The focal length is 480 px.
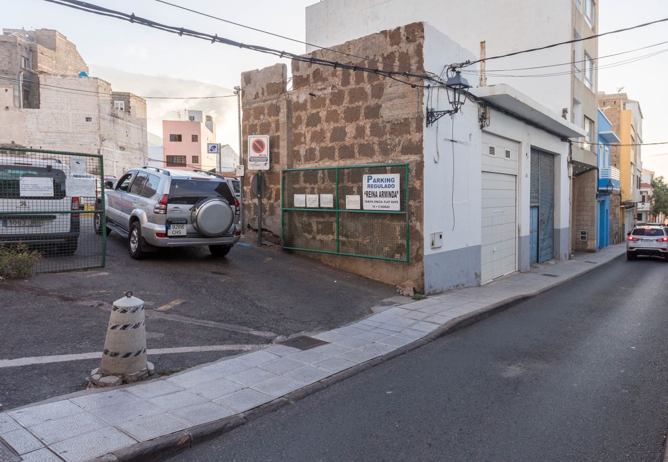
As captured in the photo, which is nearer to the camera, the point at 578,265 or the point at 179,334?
the point at 179,334

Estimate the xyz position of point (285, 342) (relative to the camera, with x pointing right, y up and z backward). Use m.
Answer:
(-0.70, -1.60, -6.85)

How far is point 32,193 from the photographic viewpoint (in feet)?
27.9

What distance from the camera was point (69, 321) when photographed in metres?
6.47

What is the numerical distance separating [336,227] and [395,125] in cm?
290

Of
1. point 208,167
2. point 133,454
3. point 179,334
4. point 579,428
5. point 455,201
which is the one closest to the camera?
point 133,454

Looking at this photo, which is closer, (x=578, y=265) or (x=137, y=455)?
(x=137, y=455)

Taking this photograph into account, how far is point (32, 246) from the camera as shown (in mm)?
8747

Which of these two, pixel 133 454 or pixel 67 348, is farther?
pixel 67 348

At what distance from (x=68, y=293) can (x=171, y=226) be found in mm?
2476

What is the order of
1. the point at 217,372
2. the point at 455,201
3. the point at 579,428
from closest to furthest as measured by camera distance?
the point at 579,428 < the point at 217,372 < the point at 455,201

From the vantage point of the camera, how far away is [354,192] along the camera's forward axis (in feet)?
38.7

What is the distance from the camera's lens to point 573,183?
29124 millimetres

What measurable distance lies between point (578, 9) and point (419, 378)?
23871mm

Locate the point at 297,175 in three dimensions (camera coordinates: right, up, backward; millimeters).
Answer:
(-1016, 1535, -13123)

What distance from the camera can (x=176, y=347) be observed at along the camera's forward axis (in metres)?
6.12

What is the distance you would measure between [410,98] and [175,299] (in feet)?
21.8

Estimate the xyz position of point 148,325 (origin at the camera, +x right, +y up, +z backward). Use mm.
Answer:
(-2669, -1362, -6830)

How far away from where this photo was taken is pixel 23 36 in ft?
181

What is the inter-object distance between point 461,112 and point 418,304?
16.9ft

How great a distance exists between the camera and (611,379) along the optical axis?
583 cm

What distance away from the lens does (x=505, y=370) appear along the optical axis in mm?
6079

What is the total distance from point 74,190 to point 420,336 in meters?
6.91
